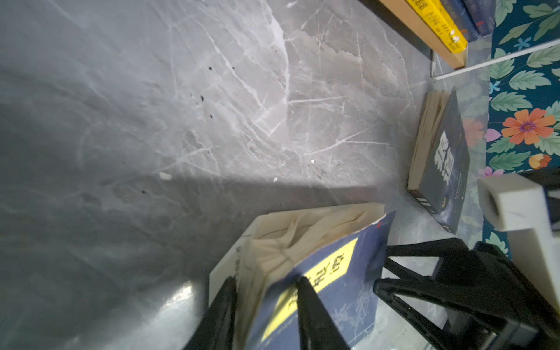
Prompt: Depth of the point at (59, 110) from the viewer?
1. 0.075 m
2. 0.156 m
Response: 1. 0.075 m

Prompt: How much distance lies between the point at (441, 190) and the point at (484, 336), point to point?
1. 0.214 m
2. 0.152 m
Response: 1. 0.214 m

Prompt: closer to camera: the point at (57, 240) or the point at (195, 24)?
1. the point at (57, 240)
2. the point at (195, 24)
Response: 1. the point at (57, 240)

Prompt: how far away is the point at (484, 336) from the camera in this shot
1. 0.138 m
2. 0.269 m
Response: 1. 0.138 m

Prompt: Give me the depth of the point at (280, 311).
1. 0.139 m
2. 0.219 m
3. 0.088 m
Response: 3. 0.088 m

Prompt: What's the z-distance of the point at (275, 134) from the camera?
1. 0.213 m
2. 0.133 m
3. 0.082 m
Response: 2. 0.133 m

